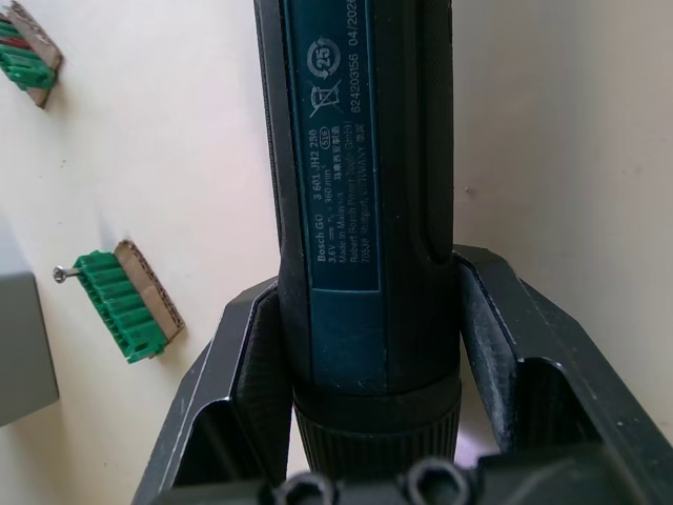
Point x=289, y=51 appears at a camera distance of 6 centimetres.
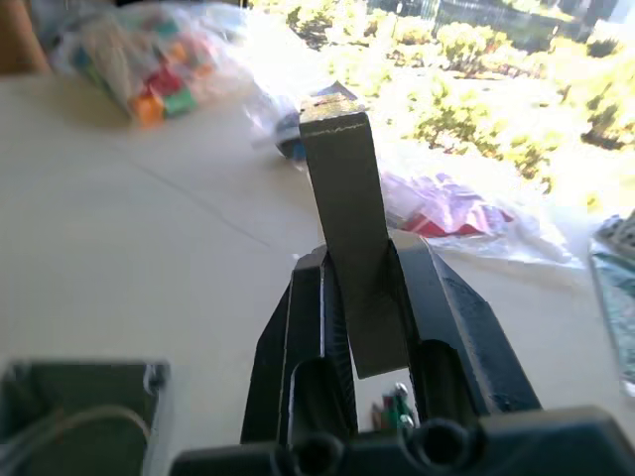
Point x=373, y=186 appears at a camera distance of 9 centimetres.
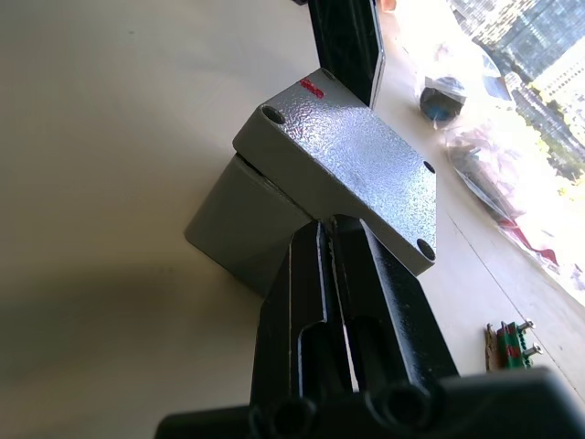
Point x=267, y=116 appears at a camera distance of 10 centimetres.
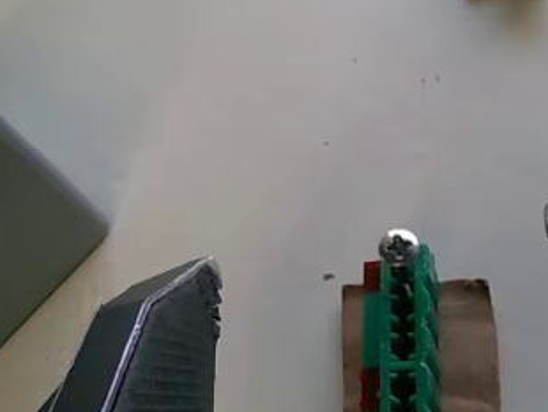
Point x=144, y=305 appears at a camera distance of 8 centimetres.
